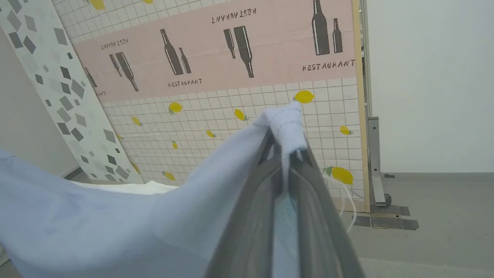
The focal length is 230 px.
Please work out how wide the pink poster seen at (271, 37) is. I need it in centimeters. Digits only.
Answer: 31
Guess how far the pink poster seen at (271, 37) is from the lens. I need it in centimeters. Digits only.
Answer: 80
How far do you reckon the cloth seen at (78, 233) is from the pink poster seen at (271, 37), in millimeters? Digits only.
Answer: 720
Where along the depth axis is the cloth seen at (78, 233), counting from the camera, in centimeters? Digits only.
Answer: 19
